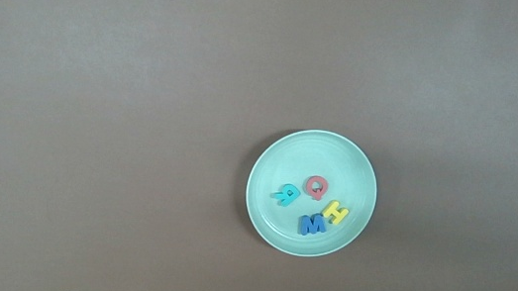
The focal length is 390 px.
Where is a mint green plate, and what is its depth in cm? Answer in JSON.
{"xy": [307, 153], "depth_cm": 59.1}
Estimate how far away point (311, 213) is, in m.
0.610
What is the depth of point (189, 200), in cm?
61.3
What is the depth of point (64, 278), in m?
0.641
